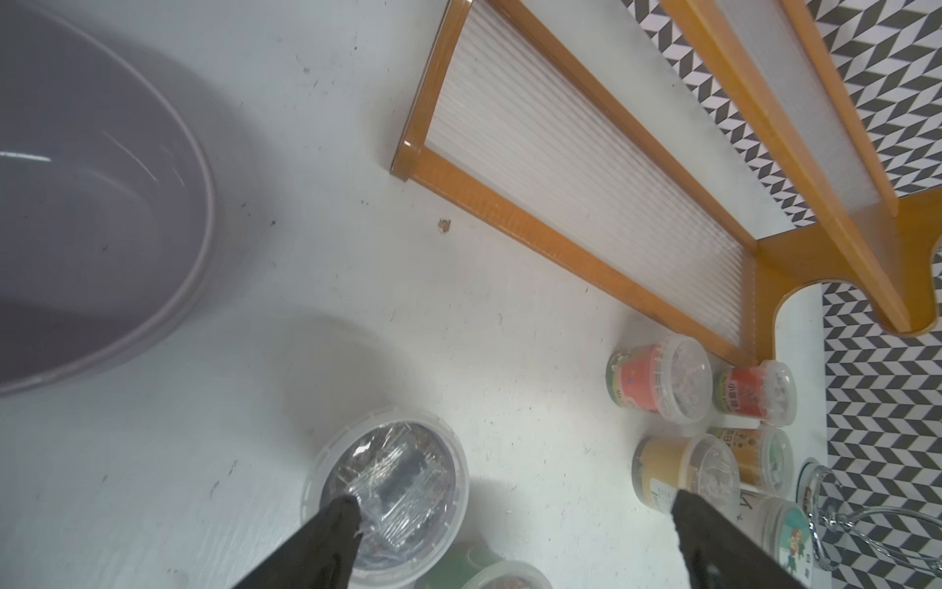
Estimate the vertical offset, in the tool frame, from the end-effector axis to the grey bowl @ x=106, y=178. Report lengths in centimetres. 7.2 up
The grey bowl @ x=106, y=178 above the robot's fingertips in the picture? yes
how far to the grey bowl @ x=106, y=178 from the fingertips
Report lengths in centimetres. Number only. 21.9
